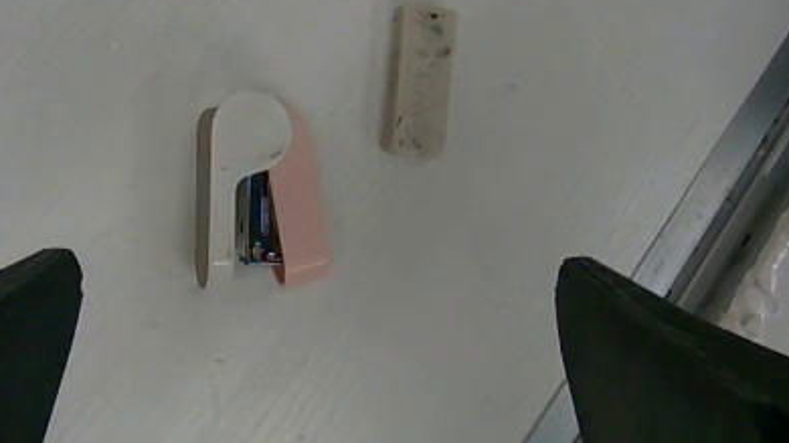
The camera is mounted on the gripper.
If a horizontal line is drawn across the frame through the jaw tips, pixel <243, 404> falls below it.
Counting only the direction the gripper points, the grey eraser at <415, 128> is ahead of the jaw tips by 4.3 inches.
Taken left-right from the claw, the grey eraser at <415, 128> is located 1.2 inches right.
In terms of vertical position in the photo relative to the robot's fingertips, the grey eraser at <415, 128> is further up.
